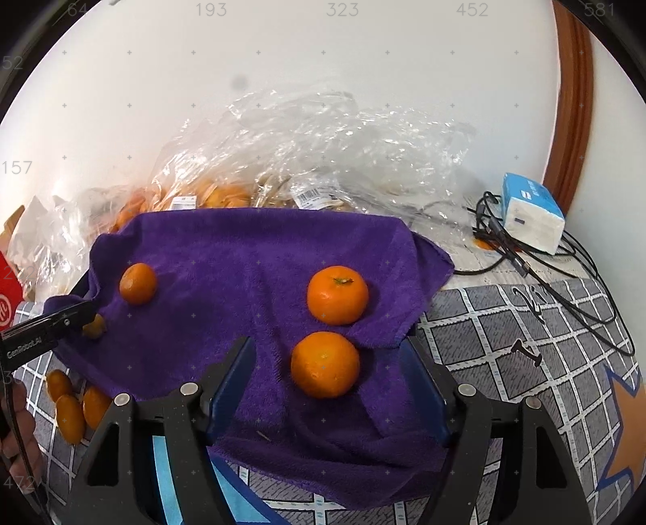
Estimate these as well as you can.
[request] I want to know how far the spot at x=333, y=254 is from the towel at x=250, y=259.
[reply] Somewhere around 7.9cm.
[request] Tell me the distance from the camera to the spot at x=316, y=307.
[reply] I'd say 16.5cm.
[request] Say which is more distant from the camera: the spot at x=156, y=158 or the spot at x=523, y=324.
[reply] The spot at x=156, y=158 is deeper.
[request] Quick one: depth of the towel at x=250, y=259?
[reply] It's about 22.9cm away.
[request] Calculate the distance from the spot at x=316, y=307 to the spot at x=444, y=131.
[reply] About 24.1cm, straight-line.
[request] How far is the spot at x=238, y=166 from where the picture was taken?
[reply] It's about 30.2cm away.
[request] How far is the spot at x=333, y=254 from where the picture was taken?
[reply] 22.6cm.
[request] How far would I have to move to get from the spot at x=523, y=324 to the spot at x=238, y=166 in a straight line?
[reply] About 37.1cm.
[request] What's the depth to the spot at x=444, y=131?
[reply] I'd estimate 22.7cm.
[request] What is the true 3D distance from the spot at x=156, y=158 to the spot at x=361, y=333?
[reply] They're about 44.3cm apart.
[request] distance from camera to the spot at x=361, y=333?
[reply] Depth: 15.5cm.
